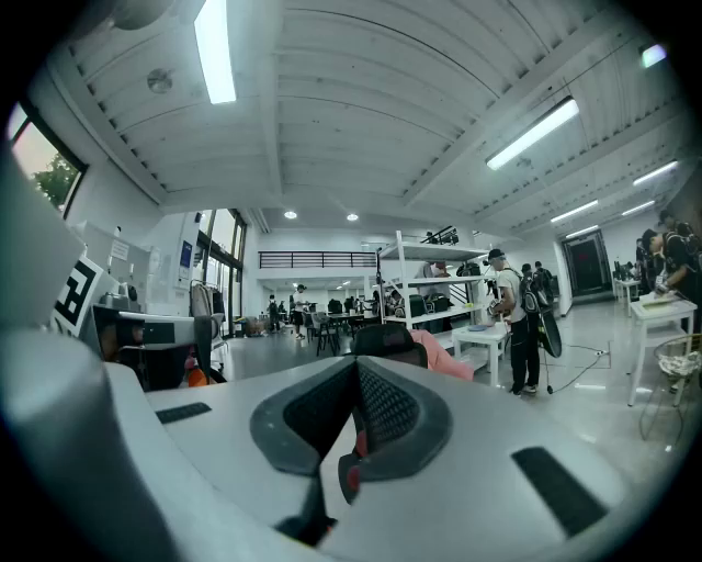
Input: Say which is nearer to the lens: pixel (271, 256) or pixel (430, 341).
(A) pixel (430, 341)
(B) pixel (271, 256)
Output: (A)
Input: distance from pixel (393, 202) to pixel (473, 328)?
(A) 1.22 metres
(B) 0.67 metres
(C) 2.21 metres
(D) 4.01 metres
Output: (C)
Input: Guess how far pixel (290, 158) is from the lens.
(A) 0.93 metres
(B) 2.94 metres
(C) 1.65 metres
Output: (C)
